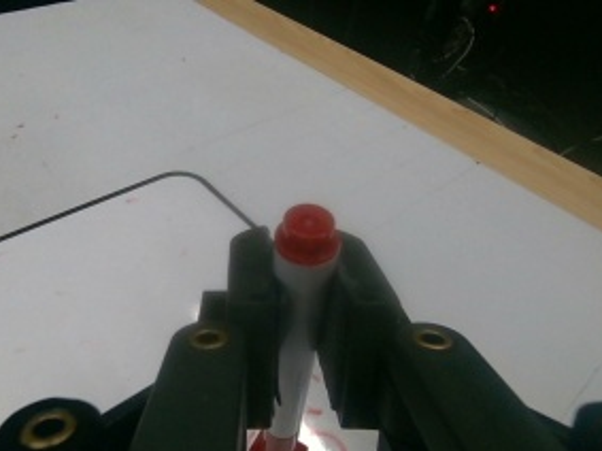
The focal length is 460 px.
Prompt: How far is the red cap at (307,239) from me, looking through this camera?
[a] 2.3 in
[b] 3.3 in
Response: [b]

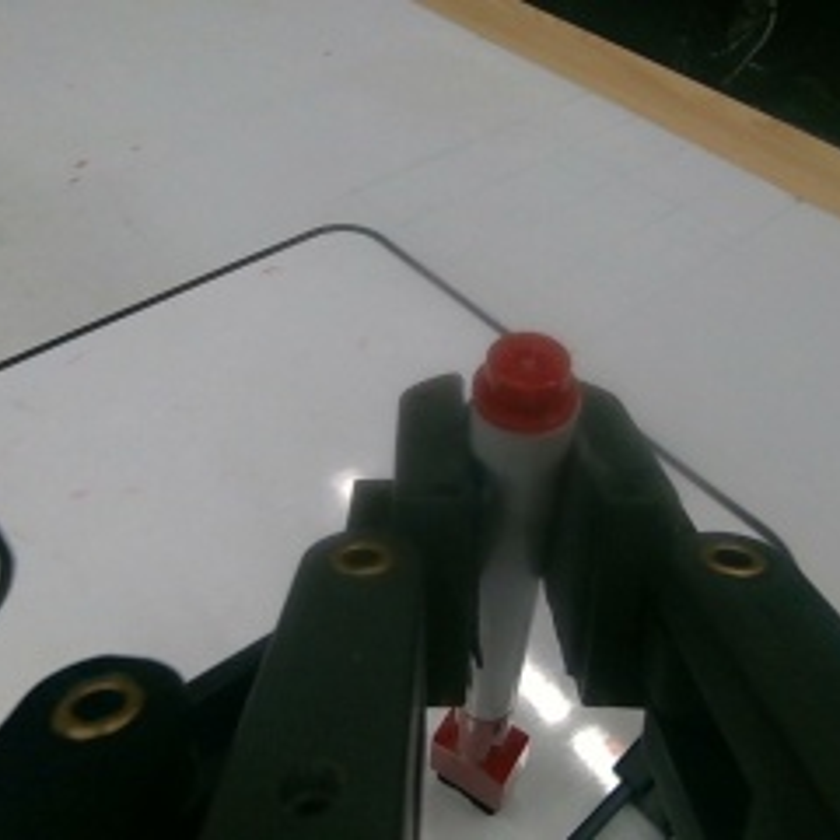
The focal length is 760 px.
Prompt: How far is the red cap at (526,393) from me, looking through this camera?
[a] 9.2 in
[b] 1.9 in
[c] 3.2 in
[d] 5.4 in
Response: [c]

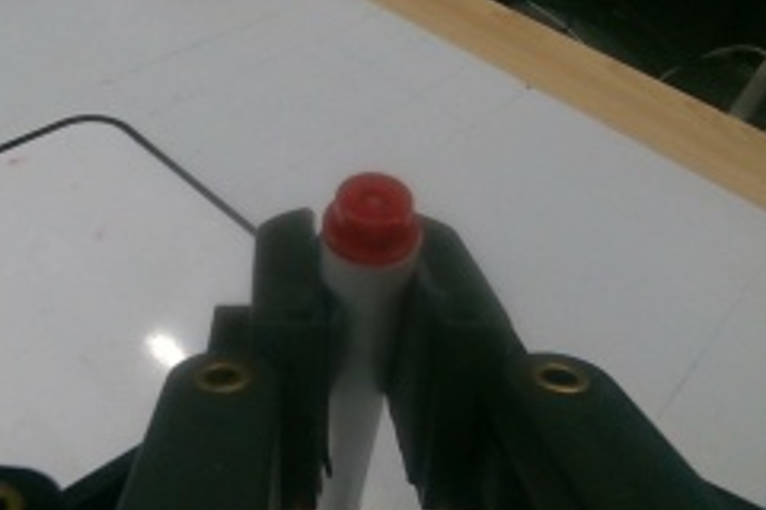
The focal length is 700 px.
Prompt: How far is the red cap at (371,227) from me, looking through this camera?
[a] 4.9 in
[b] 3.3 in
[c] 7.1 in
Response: [b]

